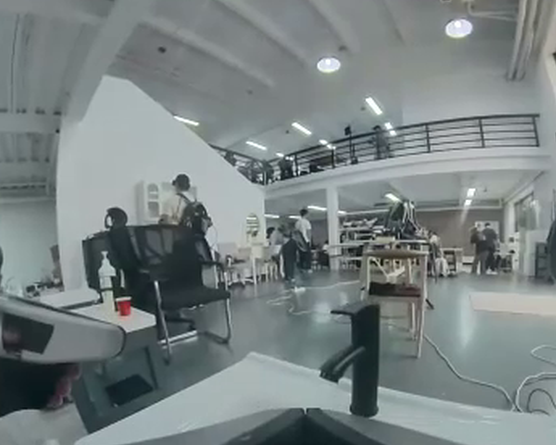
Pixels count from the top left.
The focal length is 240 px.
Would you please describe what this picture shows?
A wide-angle view of a large indoor workspace with a black faucet on a white surface in the foreground, black mesh chairs, tables, several people, and an upper level with a black railing.
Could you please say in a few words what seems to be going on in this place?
People standing around a workspace
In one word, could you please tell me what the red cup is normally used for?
Drinking
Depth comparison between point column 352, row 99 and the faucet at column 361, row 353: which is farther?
The farther one is point column 352, row 99.
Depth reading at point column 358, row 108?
694 cm from the camera.
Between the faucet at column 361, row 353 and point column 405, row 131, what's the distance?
roughly 678 cm
